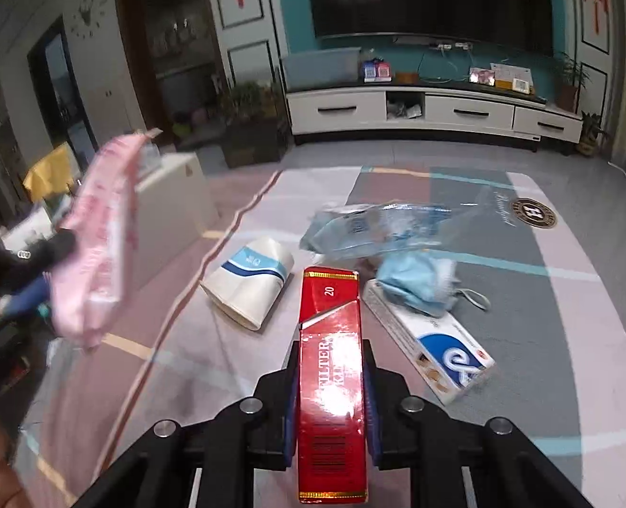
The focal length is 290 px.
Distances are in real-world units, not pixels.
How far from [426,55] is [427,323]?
2.01 meters

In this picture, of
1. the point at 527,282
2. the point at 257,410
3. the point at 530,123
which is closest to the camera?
the point at 257,410

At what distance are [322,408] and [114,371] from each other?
0.31 metres

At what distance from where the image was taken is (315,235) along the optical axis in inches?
9.74

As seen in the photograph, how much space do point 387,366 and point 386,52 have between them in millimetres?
2025

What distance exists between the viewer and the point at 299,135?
6.076 ft

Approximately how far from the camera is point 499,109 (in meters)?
1.42

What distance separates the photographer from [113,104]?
2.05 metres

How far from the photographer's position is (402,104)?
161.2 centimetres

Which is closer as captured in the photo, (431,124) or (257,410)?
(257,410)

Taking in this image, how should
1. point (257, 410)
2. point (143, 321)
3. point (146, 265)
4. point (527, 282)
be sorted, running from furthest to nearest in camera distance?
point (146, 265) > point (143, 321) > point (527, 282) > point (257, 410)

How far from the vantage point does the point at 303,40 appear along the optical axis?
1631 mm

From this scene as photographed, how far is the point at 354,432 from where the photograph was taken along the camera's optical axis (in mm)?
80

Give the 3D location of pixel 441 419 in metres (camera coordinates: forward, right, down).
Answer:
(0.063, 0.034, 0.044)

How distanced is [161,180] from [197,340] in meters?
0.22

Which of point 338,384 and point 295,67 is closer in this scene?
point 338,384

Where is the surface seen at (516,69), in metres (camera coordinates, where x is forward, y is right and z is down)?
(1.372, 1.373, -1.345)

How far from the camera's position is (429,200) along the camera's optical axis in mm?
413

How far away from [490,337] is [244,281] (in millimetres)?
245

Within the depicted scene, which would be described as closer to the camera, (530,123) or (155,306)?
(155,306)

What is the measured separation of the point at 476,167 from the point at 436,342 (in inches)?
59.48

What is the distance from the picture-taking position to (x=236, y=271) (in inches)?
11.84

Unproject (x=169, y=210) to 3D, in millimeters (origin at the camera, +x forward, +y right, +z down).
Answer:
(379, -205, -64)
